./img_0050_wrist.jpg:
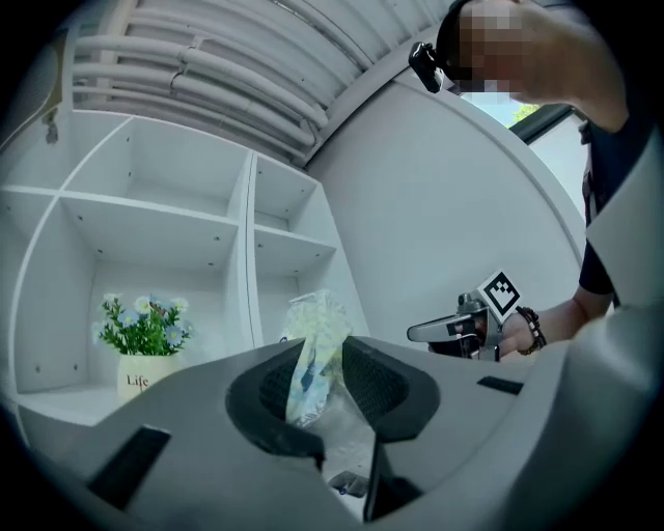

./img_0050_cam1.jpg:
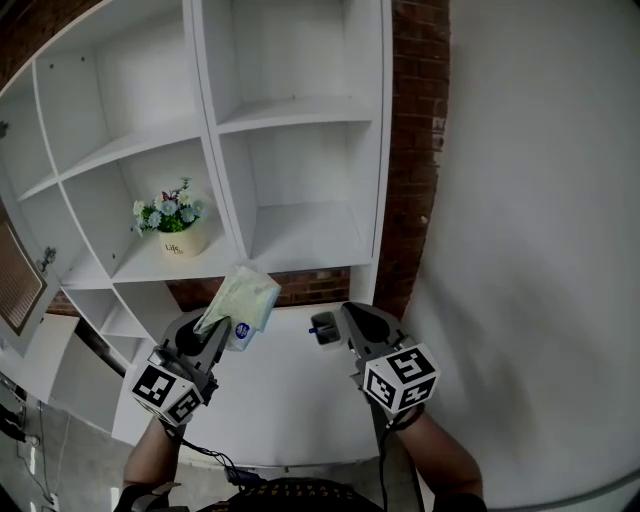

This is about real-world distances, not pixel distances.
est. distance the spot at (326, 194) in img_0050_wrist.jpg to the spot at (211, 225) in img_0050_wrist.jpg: 0.957 m
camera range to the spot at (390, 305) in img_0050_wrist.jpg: 0.675 m
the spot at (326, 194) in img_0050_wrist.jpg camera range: 1.092 m
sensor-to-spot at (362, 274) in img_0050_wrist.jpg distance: 0.803 m
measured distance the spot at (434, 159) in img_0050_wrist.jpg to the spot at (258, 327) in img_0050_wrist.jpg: 0.914 m
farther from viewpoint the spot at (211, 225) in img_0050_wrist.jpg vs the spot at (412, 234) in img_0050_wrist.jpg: the spot at (412, 234) in img_0050_wrist.jpg
